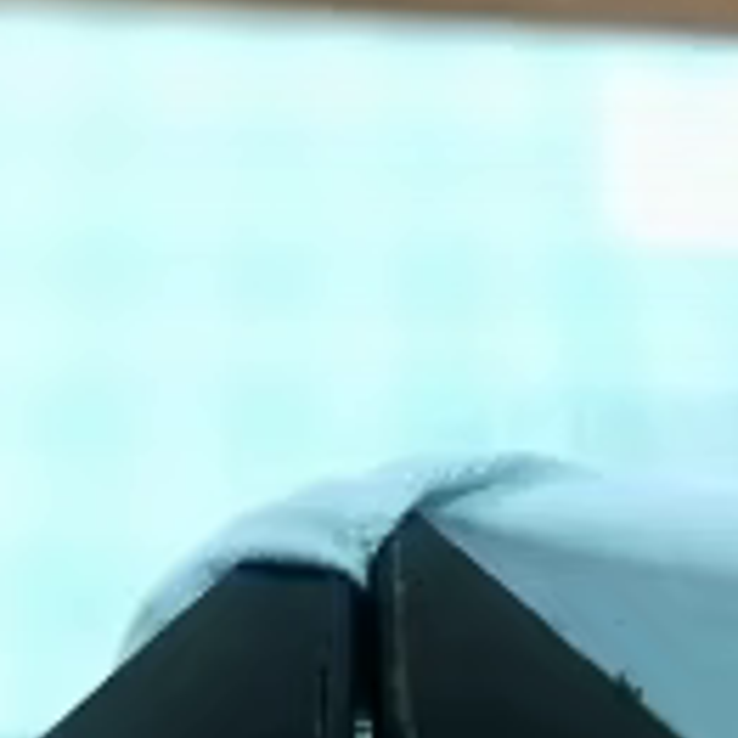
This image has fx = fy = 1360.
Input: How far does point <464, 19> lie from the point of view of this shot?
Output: 27.4 in.
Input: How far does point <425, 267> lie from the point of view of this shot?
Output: 24.6 in.
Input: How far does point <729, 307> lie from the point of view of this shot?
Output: 25.5 in.
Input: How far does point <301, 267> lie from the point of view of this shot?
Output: 24.2 in.
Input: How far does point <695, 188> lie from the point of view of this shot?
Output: 26.3 in.
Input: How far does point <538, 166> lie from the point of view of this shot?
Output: 26.0 in.
